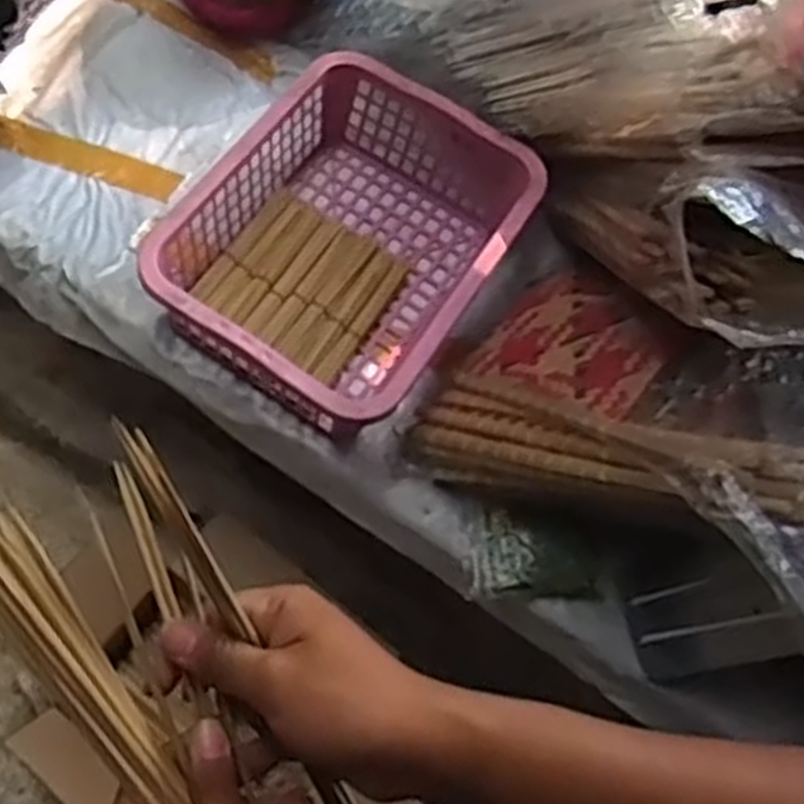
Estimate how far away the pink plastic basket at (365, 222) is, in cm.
110.7
